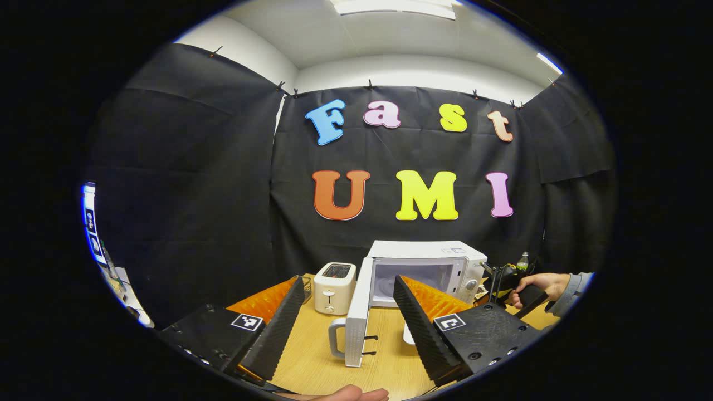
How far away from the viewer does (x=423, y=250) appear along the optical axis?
1.965 ft

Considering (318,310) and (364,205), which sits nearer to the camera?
(318,310)

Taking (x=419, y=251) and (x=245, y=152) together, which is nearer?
(x=419, y=251)

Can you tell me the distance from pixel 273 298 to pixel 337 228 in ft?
2.758

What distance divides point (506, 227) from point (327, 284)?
3.386 ft

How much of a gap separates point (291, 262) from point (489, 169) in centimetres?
136.2

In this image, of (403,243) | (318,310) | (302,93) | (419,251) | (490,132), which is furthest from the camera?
(302,93)

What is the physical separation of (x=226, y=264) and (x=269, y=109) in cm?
110.4

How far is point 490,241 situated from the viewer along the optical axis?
2.564 ft

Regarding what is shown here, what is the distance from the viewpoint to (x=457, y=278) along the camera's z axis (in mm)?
465

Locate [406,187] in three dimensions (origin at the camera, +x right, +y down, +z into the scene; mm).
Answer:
(270, -90, 903)

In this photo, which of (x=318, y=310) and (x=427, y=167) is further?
(x=427, y=167)

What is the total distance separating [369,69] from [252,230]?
5.307 ft

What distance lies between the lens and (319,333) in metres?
0.377

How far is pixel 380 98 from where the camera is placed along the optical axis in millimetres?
973

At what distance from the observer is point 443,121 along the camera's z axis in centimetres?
89.5

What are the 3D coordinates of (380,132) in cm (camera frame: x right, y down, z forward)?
(14.9, -45.9, 94.5)

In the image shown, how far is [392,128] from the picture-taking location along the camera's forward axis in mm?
935

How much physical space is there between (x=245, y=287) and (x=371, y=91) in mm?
1592

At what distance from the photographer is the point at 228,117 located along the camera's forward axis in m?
0.687

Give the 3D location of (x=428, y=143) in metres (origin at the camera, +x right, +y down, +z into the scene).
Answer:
(0.420, -0.386, 0.901)

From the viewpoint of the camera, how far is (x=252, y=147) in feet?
2.839

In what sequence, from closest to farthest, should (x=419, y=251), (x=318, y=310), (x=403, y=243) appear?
(x=318, y=310) < (x=419, y=251) < (x=403, y=243)
